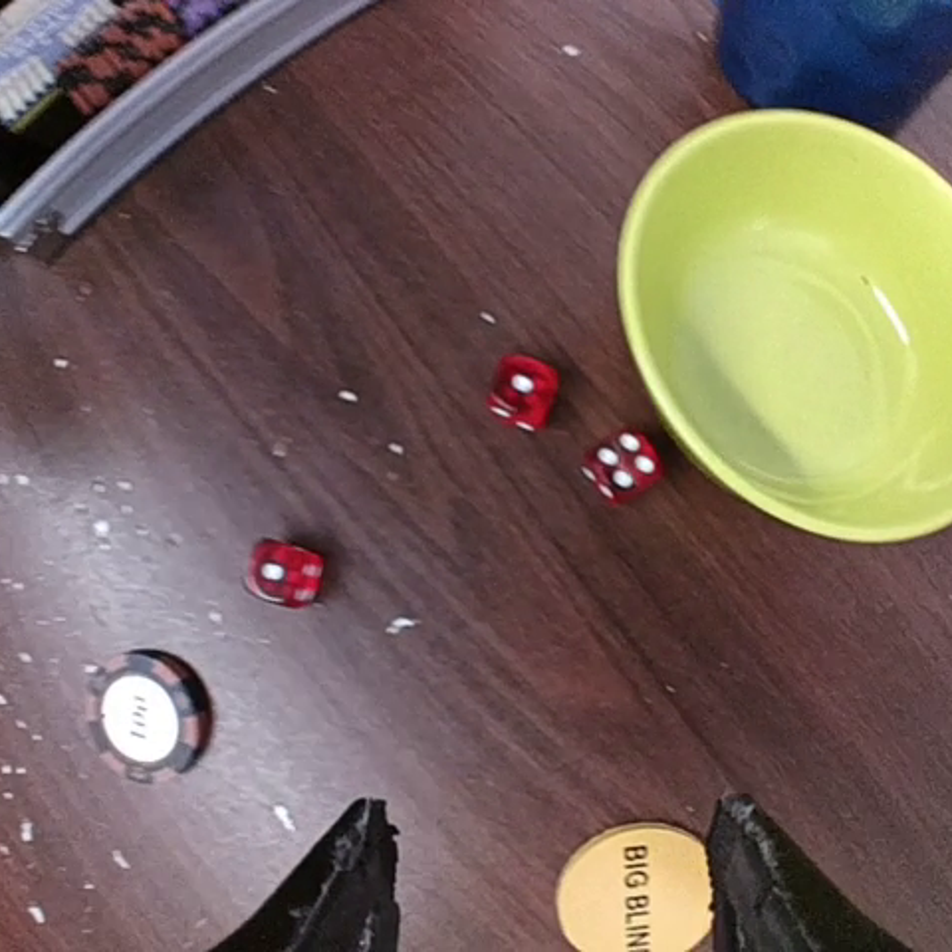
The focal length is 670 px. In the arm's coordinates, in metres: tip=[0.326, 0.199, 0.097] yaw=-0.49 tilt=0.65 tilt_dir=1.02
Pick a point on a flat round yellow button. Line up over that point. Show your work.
Flat round yellow button: at (631, 893)
Where the gripper would land: (539, 742)
Gap right in the image ≈ 0.025 m
Gap up in the image ≈ -0.047 m
Image right, in the arm's axes = (cos(yaw), sin(yaw)) = (cos(-0.49), sin(-0.49)) = (0.882, -0.471)
Image up, in the arm's axes = (-sin(yaw), cos(yaw)) = (0.471, 0.882)
Move = gap right × image right + gap up × image up = 0.025 × (0.882, -0.471) + (-0.047) × (0.471, 0.882) = (0.000, -0.053) m
Target = tip + move = (0.326, 0.199) + (0.000, -0.053) = (0.326, 0.146) m
Distance to move = √(0.000² + (-0.053)²) = 0.053 m
Lined up before moving (within 0.02 m)? 0.053 ≥ 0.02, so no
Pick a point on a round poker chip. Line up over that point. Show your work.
Round poker chip: at (147, 714)
Where the gripper would land: (539, 742)
Gap right in the image ≈ -0.115 m
Gap up in the image ≈ 0.002 m
Image right, in the arm's axes = (cos(yaw), sin(yaw)) = (cos(-0.49), sin(-0.49)) = (0.882, -0.471)
Image up, in the arm's axes = (-sin(yaw), cos(yaw)) = (0.471, 0.882)
Move = gap right × image right + gap up × image up = -0.115 × (0.882, -0.471) + 0.002 × (0.471, 0.882) = (-0.100, 0.056) m
Target = tip + move = (0.326, 0.199) + (-0.100, 0.056) = (0.226, 0.255) m
Distance to move = √((-0.100)² + 0.056²) = 0.115 m
Lined up before moving (within 0.02 m)? 0.115 ≥ 0.02, so no
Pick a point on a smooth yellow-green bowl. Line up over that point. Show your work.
Smooth yellow-green bowl: at (824, 330)
Where the gripper would land: (539, 742)
Gap right in the image ≈ 0.086 m
Gap up in the image ≈ 0.115 m
Image right, in the arm's axes = (cos(yaw), sin(yaw)) = (cos(-0.49), sin(-0.49)) = (0.882, -0.471)
Image up, in the arm's axes = (-sin(yaw), cos(yaw)) = (0.471, 0.882)
Move = gap right × image right + gap up × image up = 0.086 × (0.882, -0.471) + 0.115 × (0.471, 0.882) = (0.130, 0.061) m
Target = tip + move = (0.326, 0.199) + (0.130, 0.061) = (0.456, 0.260) m
Distance to move = √(0.130² + 0.061²) = 0.144 m
Lined up before moving (within 0.02 m)? 0.144 ≥ 0.02, so no
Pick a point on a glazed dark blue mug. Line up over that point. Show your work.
Glazed dark blue mug: at (853, 50)
Where the gripper would land: (539, 742)
Gap right in the image ≈ 0.093 m
Gap up in the image ≈ 0.189 m
Image right, in the arm's axes = (cos(yaw), sin(yaw)) = (cos(-0.49), sin(-0.49)) = (0.882, -0.471)
Image up, in the arm's axes = (-sin(yaw), cos(yaw)) = (0.471, 0.882)
Move = gap right × image right + gap up × image up = 0.093 × (0.882, -0.471) + 0.189 × (0.471, 0.882) = (0.171, 0.123) m
Target = tip + move = (0.326, 0.199) + (0.171, 0.123) = (0.497, 0.322) m
Distance to move = √(0.171² + 0.123²) = 0.211 m
Lined up before moving (within 0.02 m)? 0.211 ≥ 0.02, so no
